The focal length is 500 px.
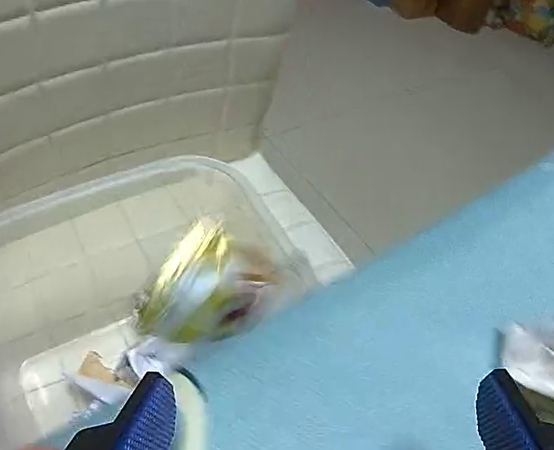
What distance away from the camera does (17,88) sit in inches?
15.30

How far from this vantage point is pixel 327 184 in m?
1.284

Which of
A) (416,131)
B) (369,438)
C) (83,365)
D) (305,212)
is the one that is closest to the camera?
(369,438)

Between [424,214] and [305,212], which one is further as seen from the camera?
[424,214]

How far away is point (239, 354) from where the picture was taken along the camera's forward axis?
0.160 m

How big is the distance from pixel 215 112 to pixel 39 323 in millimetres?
292

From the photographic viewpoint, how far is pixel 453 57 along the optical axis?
1846 mm

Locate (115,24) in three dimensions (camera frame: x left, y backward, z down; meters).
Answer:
(0.143, -0.402, -0.176)

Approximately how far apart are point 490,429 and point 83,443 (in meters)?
0.085

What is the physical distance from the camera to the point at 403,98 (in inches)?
62.65

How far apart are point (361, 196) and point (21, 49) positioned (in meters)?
1.017

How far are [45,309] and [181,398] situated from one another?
0.390 metres

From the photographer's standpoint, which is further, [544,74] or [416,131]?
[544,74]

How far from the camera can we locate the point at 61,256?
1.680 ft

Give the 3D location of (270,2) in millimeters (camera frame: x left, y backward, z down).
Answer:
(10, -460, -218)

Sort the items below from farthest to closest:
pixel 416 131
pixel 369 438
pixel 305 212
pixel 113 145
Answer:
pixel 416 131
pixel 305 212
pixel 113 145
pixel 369 438

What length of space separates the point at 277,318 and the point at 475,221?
0.343 ft

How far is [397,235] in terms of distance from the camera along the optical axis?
122.5 cm

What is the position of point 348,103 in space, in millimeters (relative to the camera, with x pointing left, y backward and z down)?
(-215, -1517, -377)

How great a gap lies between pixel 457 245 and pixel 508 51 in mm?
2198

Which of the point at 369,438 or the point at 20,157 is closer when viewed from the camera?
the point at 369,438

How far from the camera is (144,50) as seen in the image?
1.443 ft

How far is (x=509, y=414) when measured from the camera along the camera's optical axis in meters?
0.089
